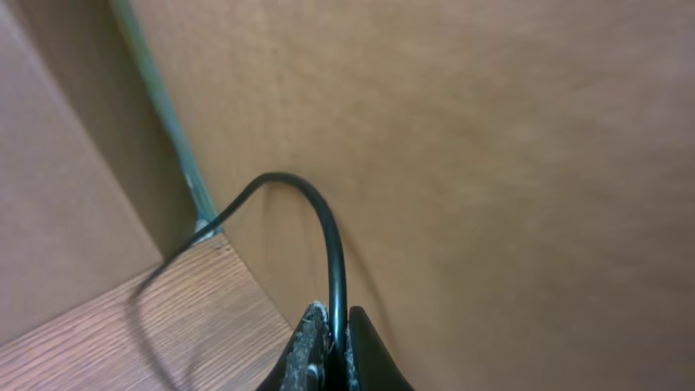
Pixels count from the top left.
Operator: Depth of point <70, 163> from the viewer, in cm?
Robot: 29.3cm
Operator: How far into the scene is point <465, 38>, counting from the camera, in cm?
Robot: 7.0cm
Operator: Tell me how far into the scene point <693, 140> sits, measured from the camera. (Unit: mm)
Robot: 50mm
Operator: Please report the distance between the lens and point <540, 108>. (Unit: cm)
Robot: 6.4cm
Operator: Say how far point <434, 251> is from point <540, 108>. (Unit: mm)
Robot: 54mm
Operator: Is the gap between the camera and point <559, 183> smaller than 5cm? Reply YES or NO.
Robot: NO
